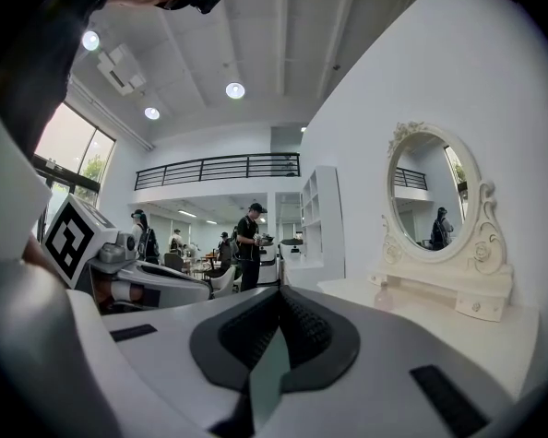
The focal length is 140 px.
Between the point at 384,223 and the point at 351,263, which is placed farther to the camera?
the point at 351,263

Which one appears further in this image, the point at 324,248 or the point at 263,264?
the point at 263,264

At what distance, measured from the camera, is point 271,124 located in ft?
13.17

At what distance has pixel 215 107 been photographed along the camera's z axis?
400.4 cm

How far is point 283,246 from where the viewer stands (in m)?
2.71

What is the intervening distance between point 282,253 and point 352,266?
162.5 centimetres

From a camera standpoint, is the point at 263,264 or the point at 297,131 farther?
the point at 297,131

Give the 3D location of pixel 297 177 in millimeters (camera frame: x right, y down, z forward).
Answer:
(633, -1127, 3653)

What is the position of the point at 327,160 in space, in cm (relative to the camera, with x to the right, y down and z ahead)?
(72.0, -79.7, 174.7)

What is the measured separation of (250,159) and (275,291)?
13.991ft

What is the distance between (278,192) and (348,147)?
2.51 m

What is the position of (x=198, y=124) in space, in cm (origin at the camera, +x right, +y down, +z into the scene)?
(-267.7, -333.1, 404.7)

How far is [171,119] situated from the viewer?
405.3cm

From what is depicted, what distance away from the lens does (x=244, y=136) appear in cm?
414.1

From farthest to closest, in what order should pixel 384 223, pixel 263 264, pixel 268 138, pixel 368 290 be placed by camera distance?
pixel 268 138 → pixel 263 264 → pixel 384 223 → pixel 368 290

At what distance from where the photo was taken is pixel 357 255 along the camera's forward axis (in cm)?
109.1

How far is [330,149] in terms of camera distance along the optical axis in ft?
5.24

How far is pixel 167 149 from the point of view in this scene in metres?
4.10

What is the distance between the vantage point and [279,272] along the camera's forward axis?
8.616 ft

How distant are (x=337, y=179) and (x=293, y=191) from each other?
2137 mm

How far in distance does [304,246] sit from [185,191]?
12.310ft

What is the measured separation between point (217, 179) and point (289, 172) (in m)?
2.05

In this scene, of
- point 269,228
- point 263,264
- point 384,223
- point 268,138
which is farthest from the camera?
point 268,138
